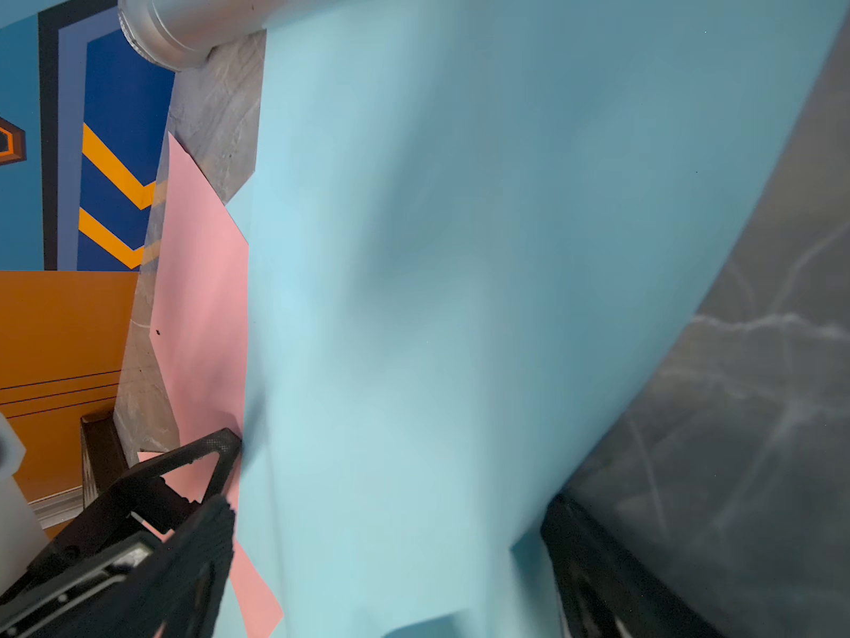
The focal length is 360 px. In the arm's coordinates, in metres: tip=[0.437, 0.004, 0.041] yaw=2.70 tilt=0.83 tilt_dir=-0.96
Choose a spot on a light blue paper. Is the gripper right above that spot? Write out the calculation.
Light blue paper: pixel (516, 162)
Going straight down, the gripper lands at: (462, 467)
Error right in the picture ≈ 0.015 m
Error up in the picture ≈ 0.089 m
Picture right, in the arm's axes = (cos(yaw), sin(yaw)) = (cos(2.70), sin(2.70)) = (-0.904, 0.427)
Picture up, in the arm's axes = (-sin(yaw), cos(yaw)) = (-0.427, -0.904)
Move = error right × picture right + error up × picture up = 0.015 × (-0.904, 0.427) + 0.089 × (-0.427, -0.904) = (-0.052, -0.074) m
Goal = tip + move = (0.437, 0.004) + (-0.052, -0.074) = (0.385, -0.070) m
Distance to move = √((-0.052)² + (-0.074)²) = 0.090 m
Lined up (within 0.02 m)? 0.090 ≥ 0.02, so no
